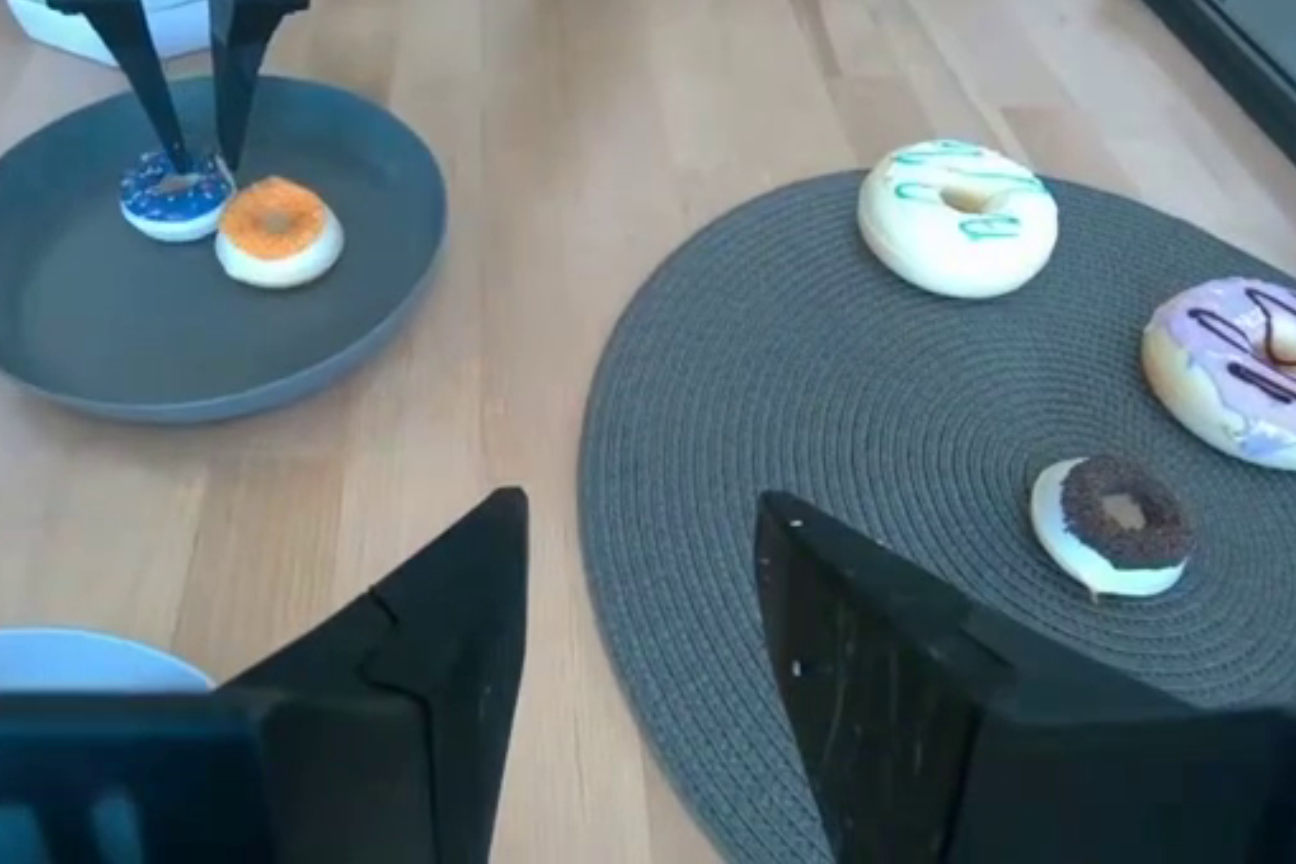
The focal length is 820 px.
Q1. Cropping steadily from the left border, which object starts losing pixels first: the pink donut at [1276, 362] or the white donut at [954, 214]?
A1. The white donut.

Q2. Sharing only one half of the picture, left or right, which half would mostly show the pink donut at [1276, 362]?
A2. Right.

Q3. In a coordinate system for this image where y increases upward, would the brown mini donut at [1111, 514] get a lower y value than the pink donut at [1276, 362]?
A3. Yes.

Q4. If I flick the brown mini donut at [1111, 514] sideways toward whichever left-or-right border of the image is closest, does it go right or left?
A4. Right.

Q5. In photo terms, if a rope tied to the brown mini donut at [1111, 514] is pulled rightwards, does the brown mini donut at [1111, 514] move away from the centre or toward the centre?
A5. Away from the centre.

